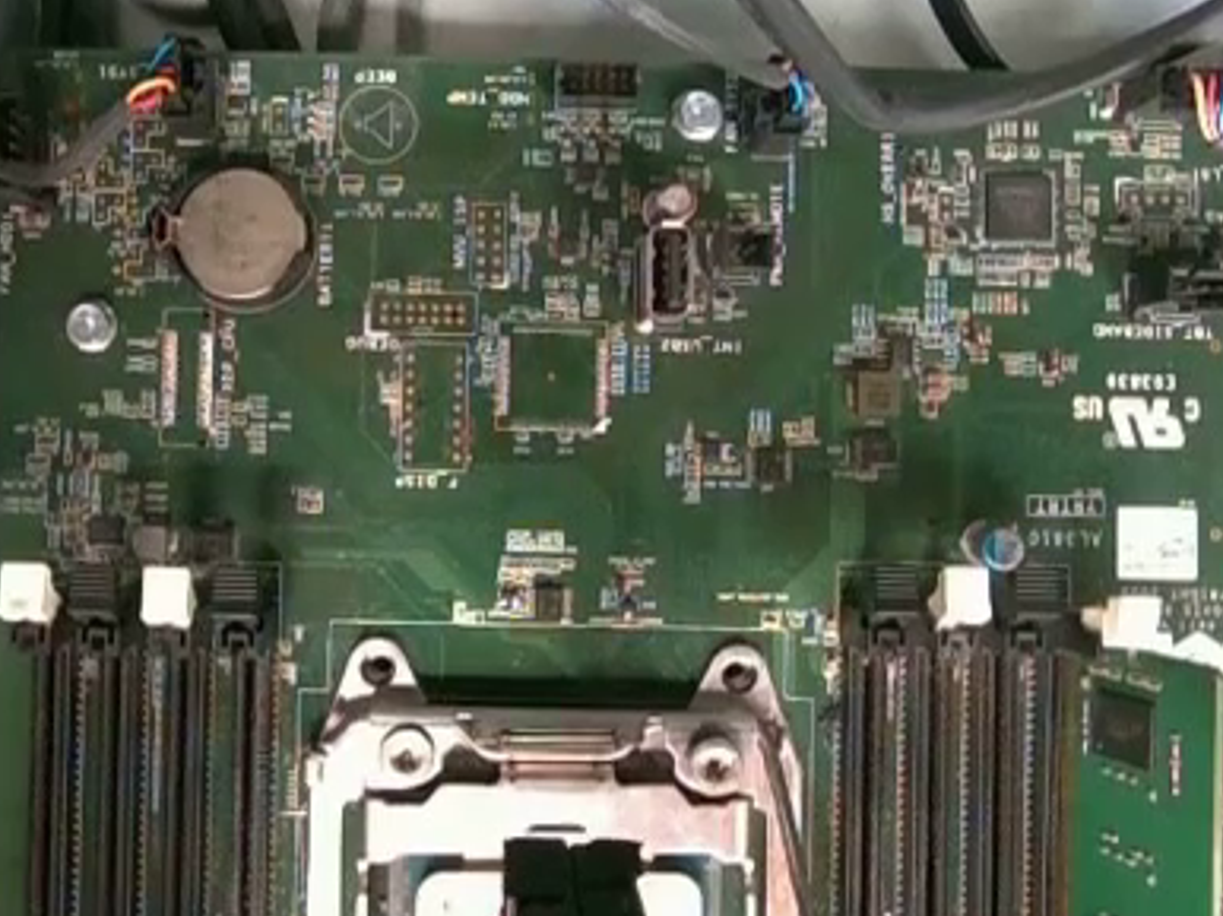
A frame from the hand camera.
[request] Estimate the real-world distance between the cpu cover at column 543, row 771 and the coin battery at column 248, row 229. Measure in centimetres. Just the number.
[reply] 9
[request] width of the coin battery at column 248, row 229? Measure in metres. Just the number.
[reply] 0.02
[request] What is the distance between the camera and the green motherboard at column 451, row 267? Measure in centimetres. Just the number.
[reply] 20
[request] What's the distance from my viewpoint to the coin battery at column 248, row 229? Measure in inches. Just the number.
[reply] 8
